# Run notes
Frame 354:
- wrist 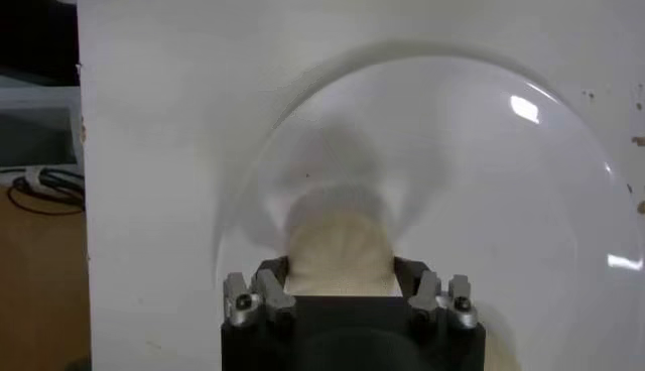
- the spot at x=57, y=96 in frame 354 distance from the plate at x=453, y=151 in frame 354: 81.9 centimeters
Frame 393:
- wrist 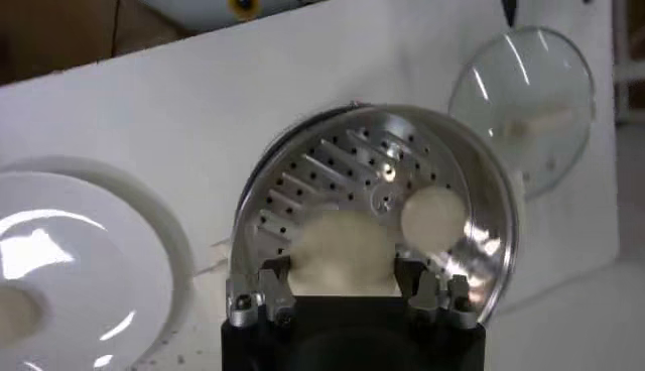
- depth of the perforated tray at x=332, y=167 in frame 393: 36.1 centimeters
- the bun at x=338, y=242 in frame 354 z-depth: 23.1 centimeters
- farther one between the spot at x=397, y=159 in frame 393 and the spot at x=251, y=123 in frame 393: The spot at x=251, y=123 in frame 393
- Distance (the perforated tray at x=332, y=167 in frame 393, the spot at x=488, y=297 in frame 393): 22.0 centimeters
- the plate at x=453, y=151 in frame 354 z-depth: 25.4 centimeters
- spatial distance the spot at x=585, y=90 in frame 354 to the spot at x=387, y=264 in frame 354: 22.3 centimeters
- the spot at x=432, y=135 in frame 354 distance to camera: 25.0 centimeters
